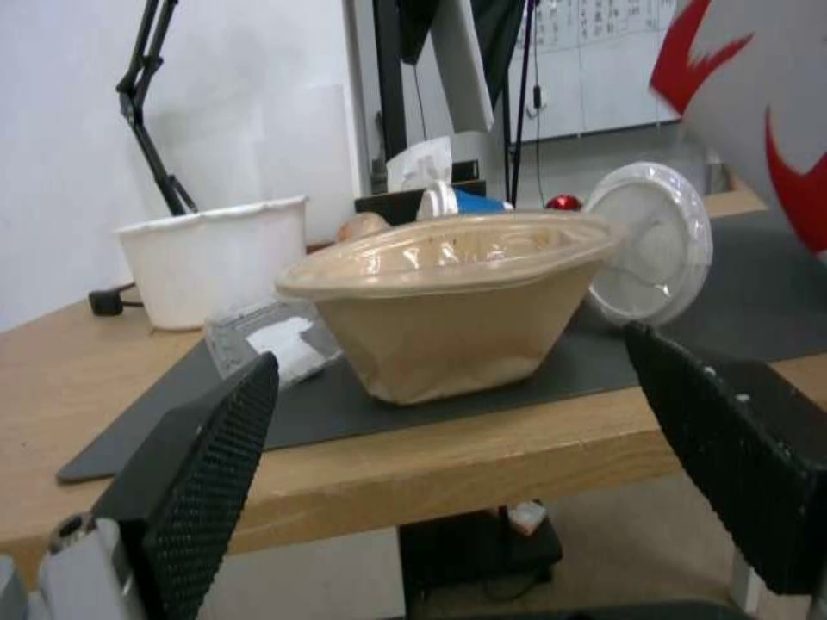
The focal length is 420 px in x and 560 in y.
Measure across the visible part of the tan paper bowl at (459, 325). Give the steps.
Physical size: about 11.0 cm
Edges: (438, 219), (473, 390)
Size in pixels = sqrt((473 - 438)^2 + (390 - 219)^2) = 175 px
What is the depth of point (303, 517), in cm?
18.4
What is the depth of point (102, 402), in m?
0.30
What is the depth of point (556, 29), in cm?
235.7
